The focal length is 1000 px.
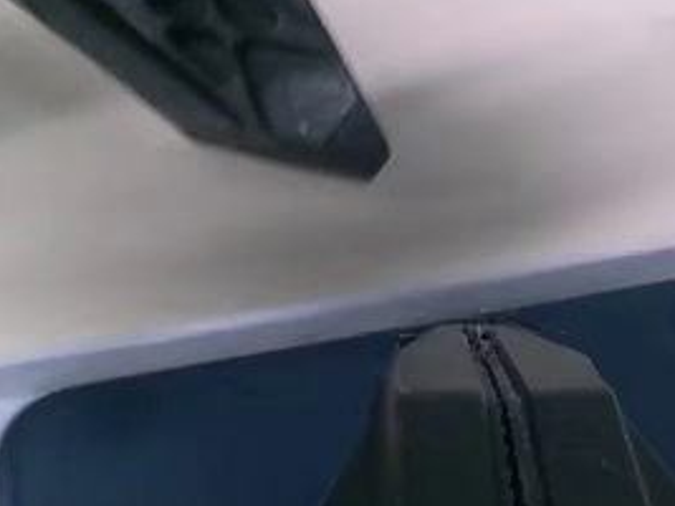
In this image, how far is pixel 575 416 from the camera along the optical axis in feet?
0.239

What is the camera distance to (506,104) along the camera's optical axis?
0.271 metres

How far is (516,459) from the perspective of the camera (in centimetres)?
6.9

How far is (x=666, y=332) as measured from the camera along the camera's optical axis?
0.569 ft

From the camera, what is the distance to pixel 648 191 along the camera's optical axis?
0.250 metres

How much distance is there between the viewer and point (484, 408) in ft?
0.241

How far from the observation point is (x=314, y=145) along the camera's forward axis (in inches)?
5.83

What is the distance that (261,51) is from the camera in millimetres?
146

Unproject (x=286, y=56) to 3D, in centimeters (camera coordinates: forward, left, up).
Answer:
(14.6, 0.7, 2.8)

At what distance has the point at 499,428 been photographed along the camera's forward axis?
0.072 metres
